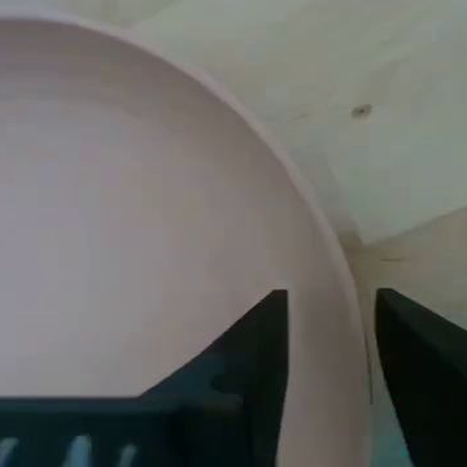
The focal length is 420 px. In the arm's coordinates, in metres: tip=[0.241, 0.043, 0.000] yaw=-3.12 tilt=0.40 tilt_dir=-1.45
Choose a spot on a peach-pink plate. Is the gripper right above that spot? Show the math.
Peach-pink plate: at (66, 234)
Spot straight below the gripper: (327, 307)
Gap right in the image ≈ -0.084 m
Gap up in the image ≈ 0.022 m
Image right, in the arm's axes = (cos(yaw), sin(yaw)) = (cos(-3.12), sin(-3.12)) = (-1.000, -0.022)
Image up, in the arm's axes = (-sin(yaw), cos(yaw)) = (0.022, -1.000)
Move = gap right × image right + gap up × image up = -0.084 × (-1.000, -0.022) + 0.022 × (0.022, -1.000) = (0.084, -0.020) m
New position = tip + move = (0.241, 0.043) + (0.084, -0.020) = (0.325, 0.023) m
Length of the move = √(0.084² + (-0.020)²) = 0.086 m
Lined up (within 0.02 m)? 0.086 ≥ 0.02, so no
